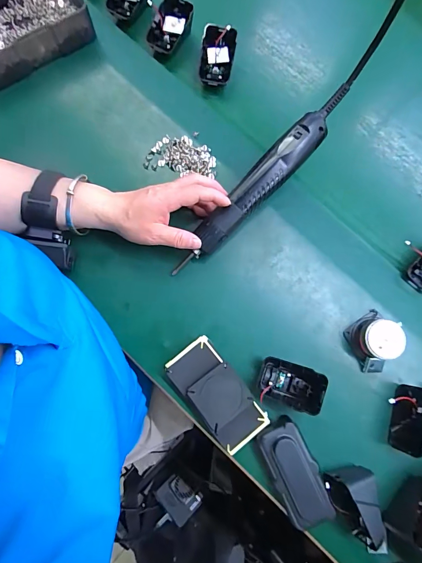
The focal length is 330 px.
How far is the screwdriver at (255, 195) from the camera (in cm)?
38.2
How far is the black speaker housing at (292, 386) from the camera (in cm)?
36.5
